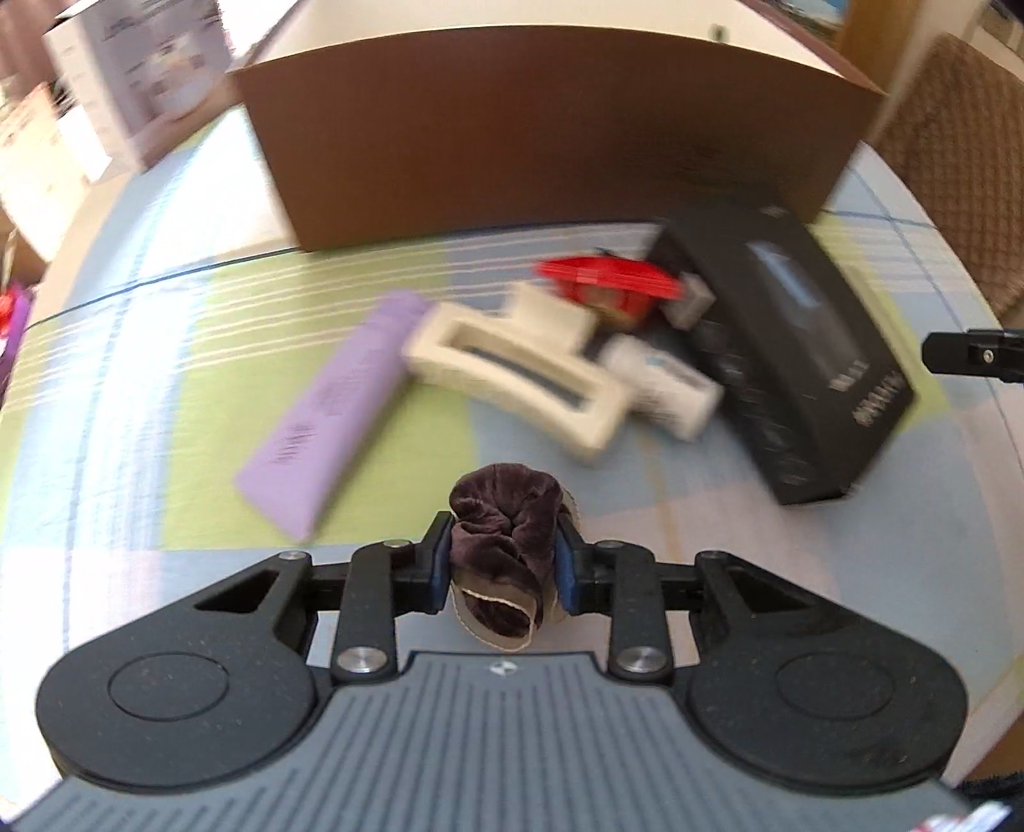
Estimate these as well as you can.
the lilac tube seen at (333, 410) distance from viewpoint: 181 mm.
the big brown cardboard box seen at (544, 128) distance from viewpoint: 194 mm.
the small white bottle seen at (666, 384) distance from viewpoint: 180 mm.
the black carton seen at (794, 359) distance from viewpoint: 155 mm.
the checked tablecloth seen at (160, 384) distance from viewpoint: 209 mm.
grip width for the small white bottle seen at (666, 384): 27 mm.
